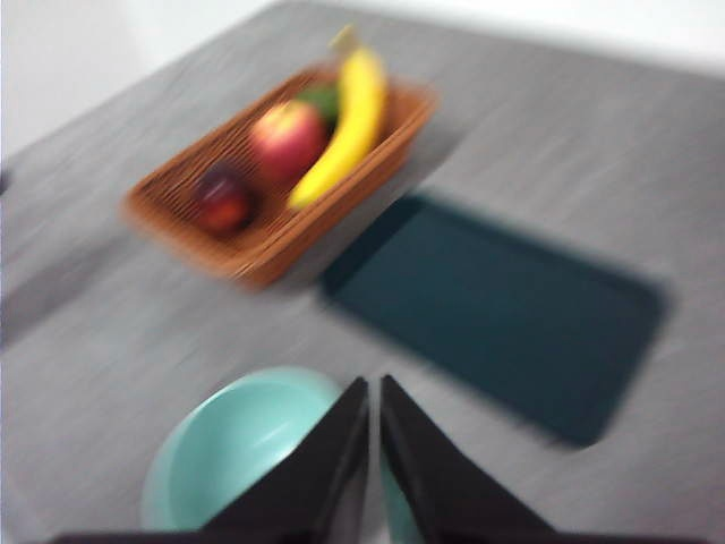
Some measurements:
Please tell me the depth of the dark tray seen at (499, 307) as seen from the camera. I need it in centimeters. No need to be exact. 43 centimeters
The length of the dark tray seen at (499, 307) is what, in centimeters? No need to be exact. 26 centimeters
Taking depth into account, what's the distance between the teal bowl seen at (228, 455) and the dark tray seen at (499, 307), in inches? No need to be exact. 9 inches
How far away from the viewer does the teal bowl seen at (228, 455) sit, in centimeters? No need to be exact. 36 centimeters
